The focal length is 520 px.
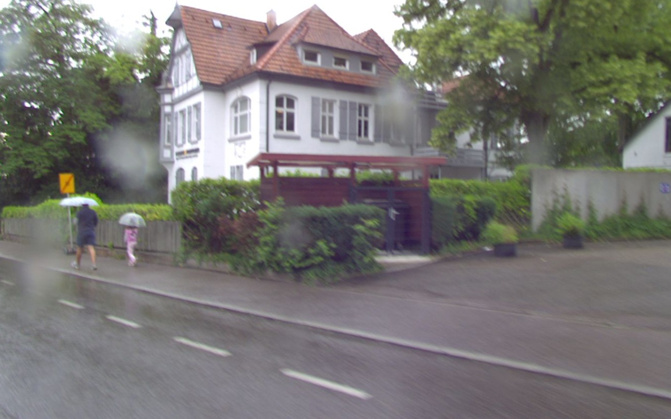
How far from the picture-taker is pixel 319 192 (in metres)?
12.0

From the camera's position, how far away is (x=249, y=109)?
26.1m

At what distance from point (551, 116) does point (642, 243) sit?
10.4 m

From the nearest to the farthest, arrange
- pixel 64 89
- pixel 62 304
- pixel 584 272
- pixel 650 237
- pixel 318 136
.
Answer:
pixel 584 272 → pixel 650 237 → pixel 62 304 → pixel 318 136 → pixel 64 89

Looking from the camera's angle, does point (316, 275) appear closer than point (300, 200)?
Yes

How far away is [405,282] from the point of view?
373 inches

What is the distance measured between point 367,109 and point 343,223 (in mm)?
18999

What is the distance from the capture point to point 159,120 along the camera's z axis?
32525mm

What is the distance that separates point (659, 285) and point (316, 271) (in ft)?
18.5

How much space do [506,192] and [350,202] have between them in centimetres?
616

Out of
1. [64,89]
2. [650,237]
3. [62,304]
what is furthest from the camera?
[64,89]

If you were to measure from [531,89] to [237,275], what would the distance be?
50.1 ft

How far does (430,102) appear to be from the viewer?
31.3 meters

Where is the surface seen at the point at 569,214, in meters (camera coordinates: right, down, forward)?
(6.58, 0.12, 14.63)

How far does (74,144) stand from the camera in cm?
3533

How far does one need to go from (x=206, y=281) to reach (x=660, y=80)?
18.5 metres

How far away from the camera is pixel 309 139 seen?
86.0ft

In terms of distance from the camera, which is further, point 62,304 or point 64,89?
point 64,89

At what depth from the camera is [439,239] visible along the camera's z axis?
41.9 feet

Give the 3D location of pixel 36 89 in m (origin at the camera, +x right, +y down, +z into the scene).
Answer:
(-17.52, -6.88, 30.90)

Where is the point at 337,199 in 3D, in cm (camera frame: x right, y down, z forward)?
(5, -24, 1209)

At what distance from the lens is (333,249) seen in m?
10.1

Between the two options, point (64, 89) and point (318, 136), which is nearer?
point (318, 136)
